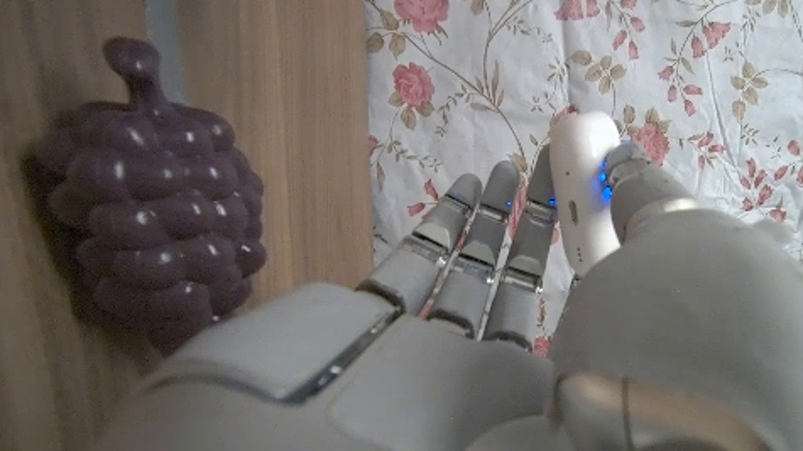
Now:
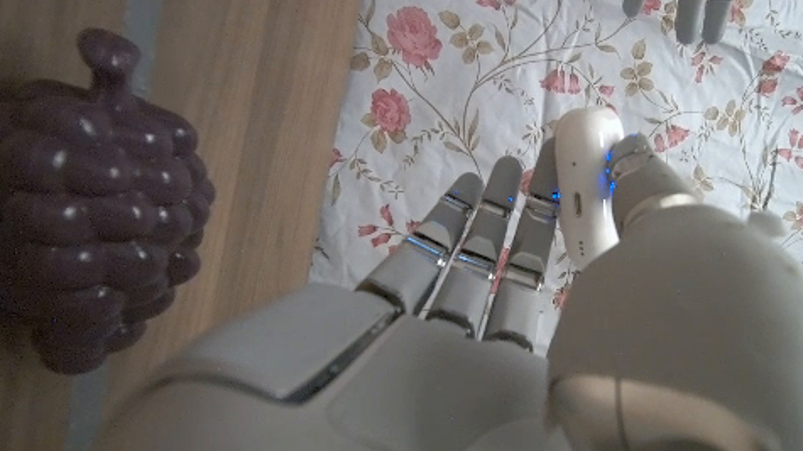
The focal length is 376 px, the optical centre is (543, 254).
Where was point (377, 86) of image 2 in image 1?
[396, 63]
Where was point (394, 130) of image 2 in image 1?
[421, 104]
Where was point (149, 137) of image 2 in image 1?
[189, 136]
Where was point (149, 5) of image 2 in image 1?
[167, 19]
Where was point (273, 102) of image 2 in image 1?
[302, 98]
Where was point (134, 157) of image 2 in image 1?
[181, 157]
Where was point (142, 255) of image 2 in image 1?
[212, 249]
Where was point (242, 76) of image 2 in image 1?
[268, 77]
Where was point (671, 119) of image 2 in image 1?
[708, 15]
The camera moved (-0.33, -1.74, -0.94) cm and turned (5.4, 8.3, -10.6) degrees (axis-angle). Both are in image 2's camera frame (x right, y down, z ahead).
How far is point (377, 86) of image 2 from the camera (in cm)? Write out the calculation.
Match in image 1: (396, 63)
Lens distortion: small, but non-square pixels can throw off triangulation
Estimated depth ≈ 46.1 cm
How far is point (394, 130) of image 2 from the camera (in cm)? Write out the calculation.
Match in image 1: (421, 104)
Lens distortion: small, but non-square pixels can throw off triangulation
Estimated depth ≈ 47.6 cm
